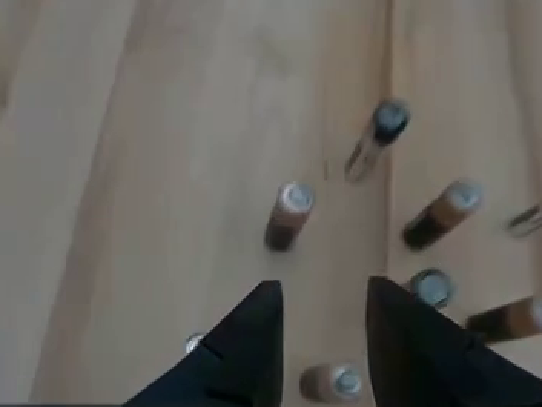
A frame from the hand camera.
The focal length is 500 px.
Along the camera's viewing axis, the spot at (x=146, y=85) is 0.244 meters out.
Relative to the camera, the spot at (x=403, y=39) is deeper than the spot at (x=502, y=406) by 0.218 meters.
Between the spot at (x=475, y=320) and the battery tops at (x=292, y=215), the greater distance from the camera belongs to the spot at (x=475, y=320).
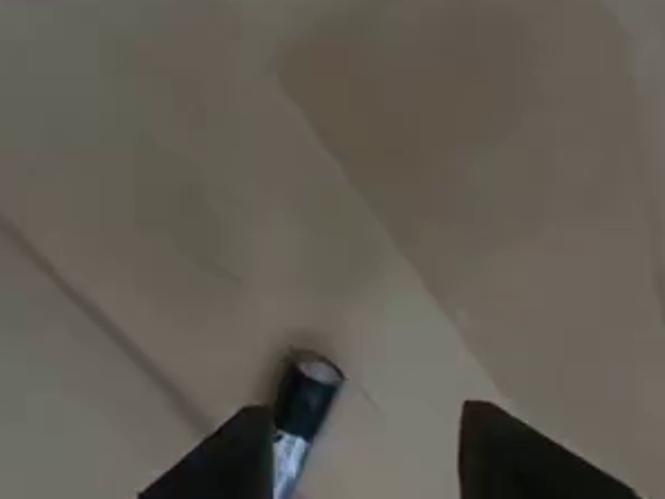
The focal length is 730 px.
Along the camera's viewing axis, the spot at (x=652, y=430) is 0.152 meters out.
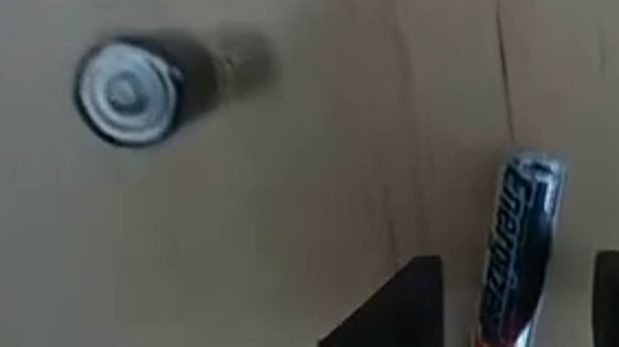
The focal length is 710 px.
Along the camera's viewing axis, the spot at (x=325, y=113) is 0.107 meters out.
